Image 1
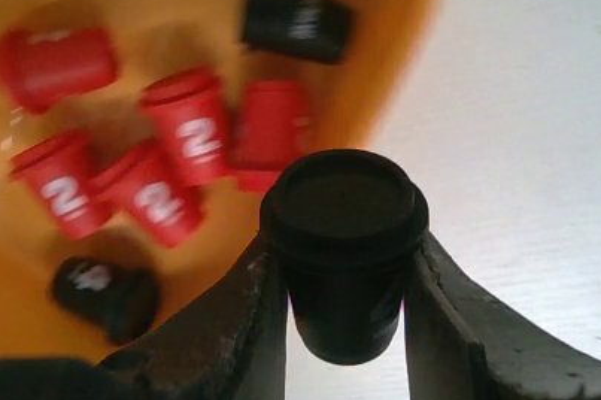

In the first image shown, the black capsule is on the left.
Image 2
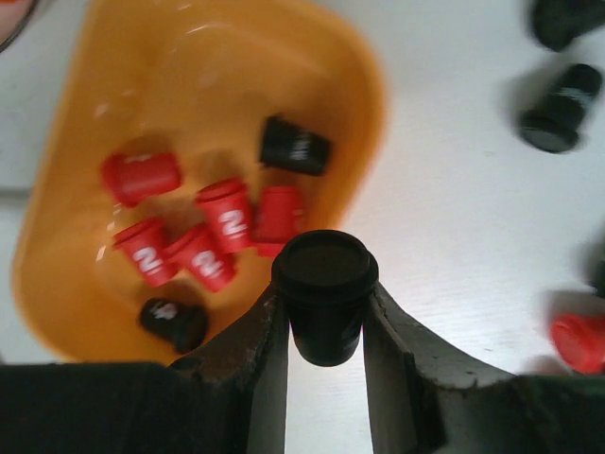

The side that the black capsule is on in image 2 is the left.
